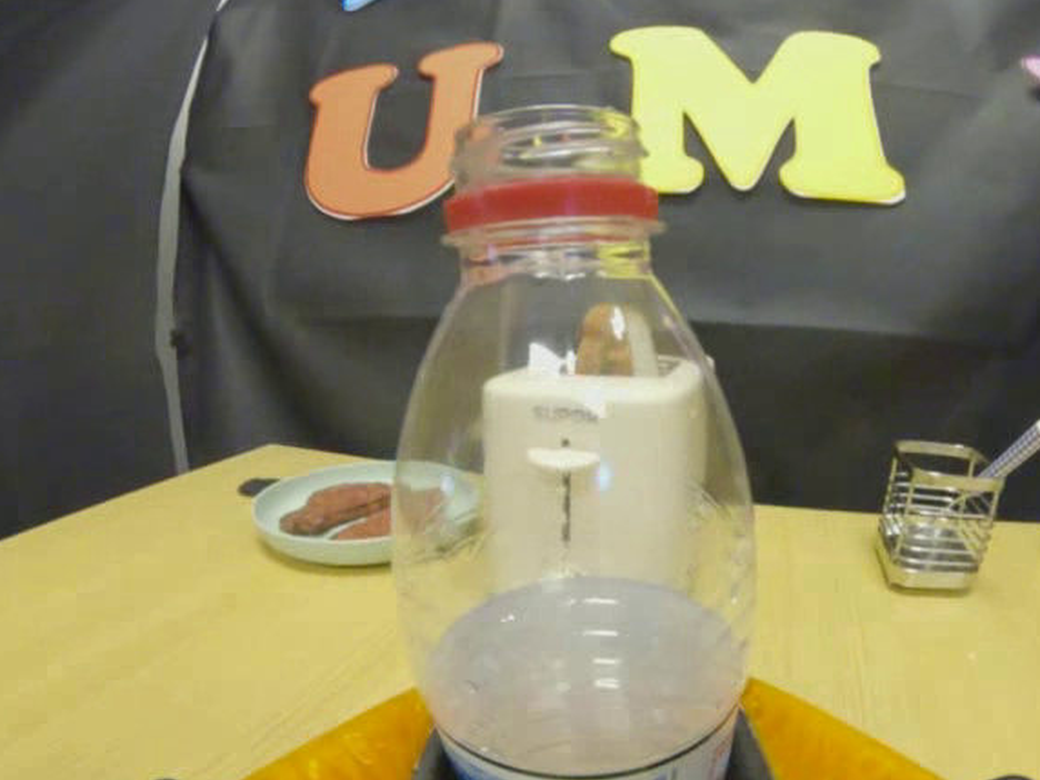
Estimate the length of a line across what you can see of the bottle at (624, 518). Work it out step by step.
True span: about 5.9 cm
Edge pixels: (395, 518), (751, 518)
Apparent span = 751 - 395 = 356 px
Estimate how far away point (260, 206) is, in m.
0.753
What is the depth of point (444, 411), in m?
0.089
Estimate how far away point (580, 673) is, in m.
0.086
